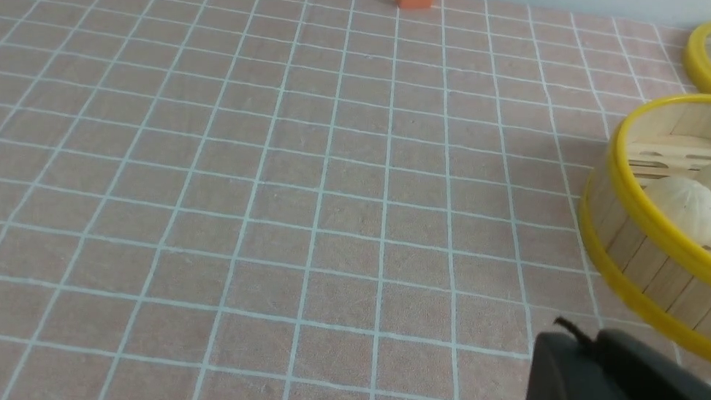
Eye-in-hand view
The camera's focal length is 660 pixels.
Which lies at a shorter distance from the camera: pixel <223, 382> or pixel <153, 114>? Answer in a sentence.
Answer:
Of pixel <223, 382> and pixel <153, 114>, nearest the camera position is pixel <223, 382>.
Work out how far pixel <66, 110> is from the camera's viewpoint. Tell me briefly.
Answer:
The camera sees pixel <66, 110> at a depth of 0.506 meters.
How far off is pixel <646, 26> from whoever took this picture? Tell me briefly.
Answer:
Measured from the camera, pixel <646, 26> is 0.777 meters away.
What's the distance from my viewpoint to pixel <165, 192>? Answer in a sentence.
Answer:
From where the picture was taken, pixel <165, 192> is about 0.458 meters away.
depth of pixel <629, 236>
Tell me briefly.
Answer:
The camera depth at pixel <629, 236> is 0.436 meters.
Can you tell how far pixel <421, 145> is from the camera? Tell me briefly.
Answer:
The range from the camera to pixel <421, 145> is 0.545 meters.
